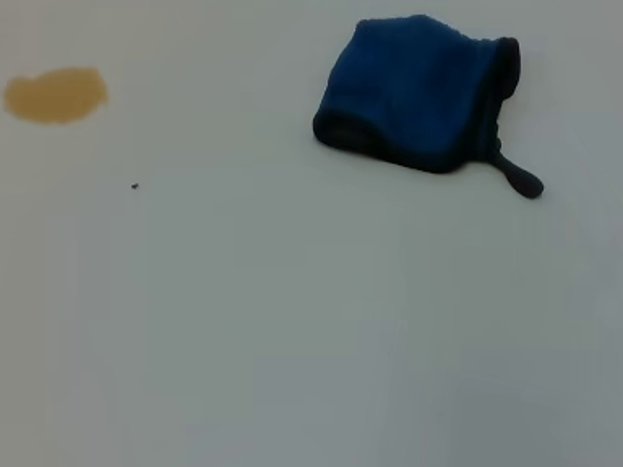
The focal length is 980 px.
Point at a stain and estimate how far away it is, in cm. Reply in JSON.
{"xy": [62, 94], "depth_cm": 64.1}
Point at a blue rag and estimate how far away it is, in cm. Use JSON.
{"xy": [416, 91], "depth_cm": 62.5}
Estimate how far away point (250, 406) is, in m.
0.517
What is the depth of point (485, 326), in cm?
54.3
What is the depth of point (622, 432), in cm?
50.8
